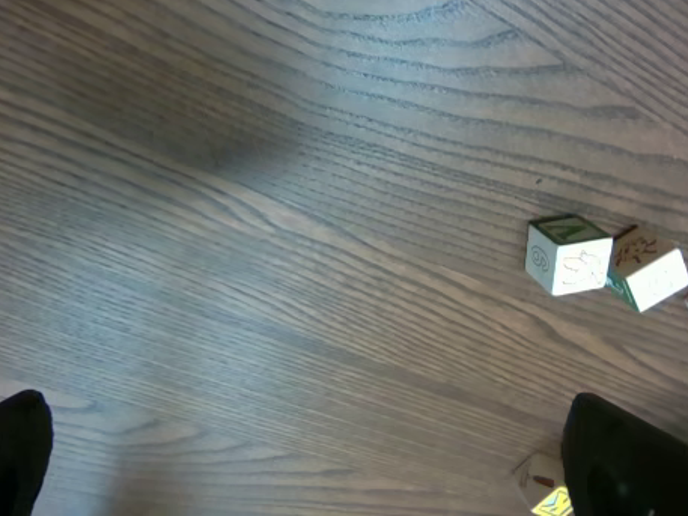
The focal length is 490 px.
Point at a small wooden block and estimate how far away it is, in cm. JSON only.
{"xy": [648, 267], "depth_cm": 25.7}
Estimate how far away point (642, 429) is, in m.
0.076
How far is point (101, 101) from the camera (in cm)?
21.7
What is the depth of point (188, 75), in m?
0.217
